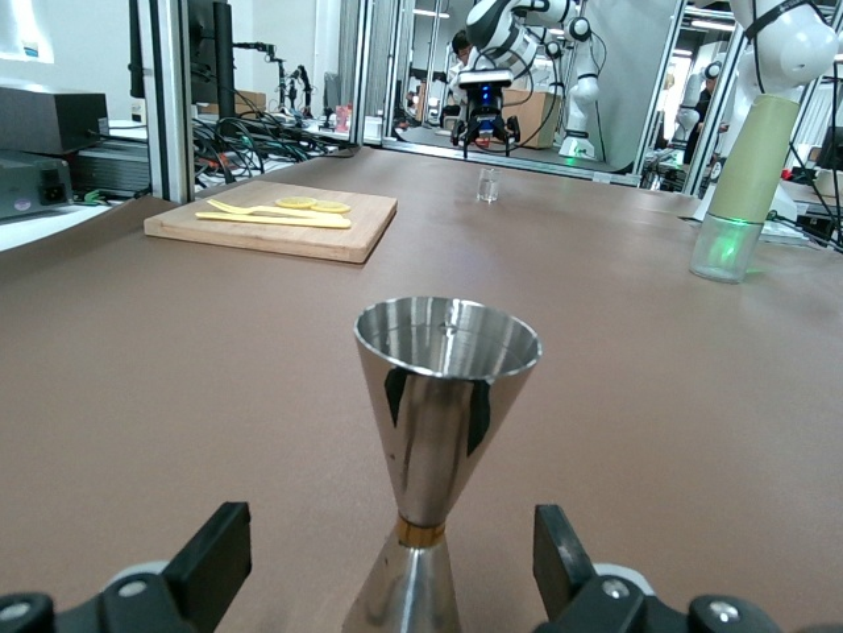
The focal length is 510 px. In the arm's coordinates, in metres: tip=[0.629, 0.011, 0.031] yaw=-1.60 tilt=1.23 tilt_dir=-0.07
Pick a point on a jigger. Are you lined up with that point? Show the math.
Jigger: pixel (443, 435)
Where the gripper would land, going straight down: (393, 515)
Error right in the picture ≈ 0.009 m
Error up in the picture ≈ -0.026 m (as if seen from straight overhead; perspective puts the point's pixel above the landing spot)
Picture right, in the arm's axes = (cos(yaw), sin(yaw)) = (cos(-1.60), sin(-1.60)) = (-0.029, -1.000)
Picture up, in the arm's axes = (-sin(yaw), cos(yaw)) = (1.000, -0.029)
Move = error right * picture right + error up * picture up = 0.009 * (-0.029, -1.000) + (-0.026) * (1.000, -0.029) = (-0.026, -0.008) m
New position = tip + move = (0.629, 0.011) + (-0.026, -0.008) = (0.603, 0.003) m
Length of the move = sqrt((-0.026)^2 + (-0.008)^2) = 0.027 m
Lined up (within 0.02 m)? 0.027 >= 0.02, so no
